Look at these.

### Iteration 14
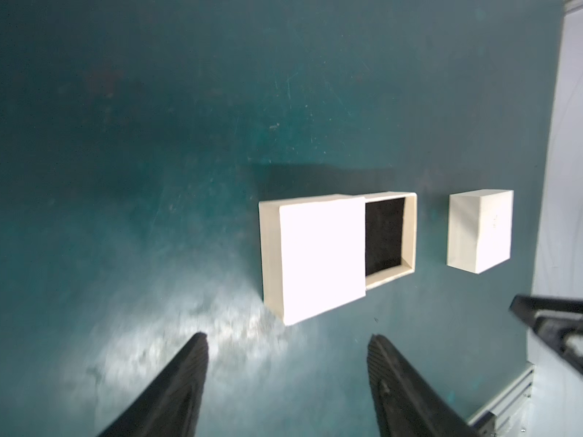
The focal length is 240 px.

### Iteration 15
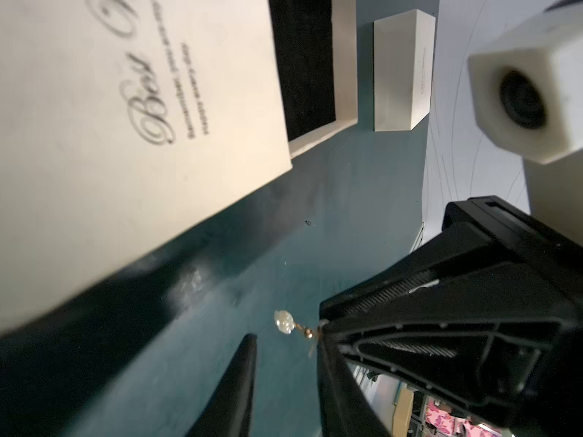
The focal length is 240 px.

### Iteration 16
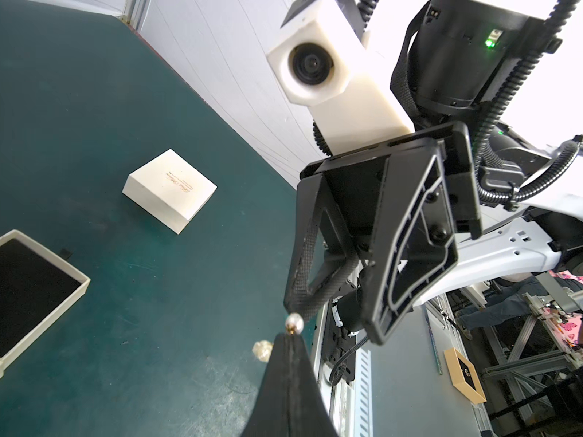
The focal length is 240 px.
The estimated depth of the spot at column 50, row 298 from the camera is 0.211 metres.
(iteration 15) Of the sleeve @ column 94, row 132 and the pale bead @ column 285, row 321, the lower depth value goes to the sleeve.
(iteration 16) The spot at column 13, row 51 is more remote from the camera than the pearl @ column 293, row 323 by 0.229 metres.
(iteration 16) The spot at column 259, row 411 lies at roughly 0.062 metres from the camera.
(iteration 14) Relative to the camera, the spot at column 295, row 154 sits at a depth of 0.195 metres.
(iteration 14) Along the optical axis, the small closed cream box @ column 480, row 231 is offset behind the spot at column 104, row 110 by 0.167 metres.
